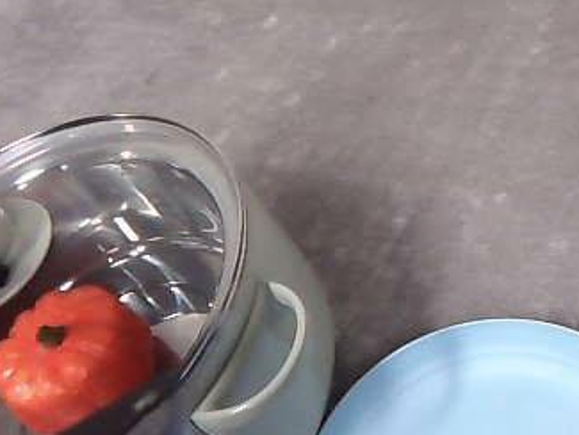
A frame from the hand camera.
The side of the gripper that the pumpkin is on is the left.
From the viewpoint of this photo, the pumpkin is 40 cm away.
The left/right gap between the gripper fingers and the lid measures 16 cm to the left.
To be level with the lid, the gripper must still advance 33 cm.
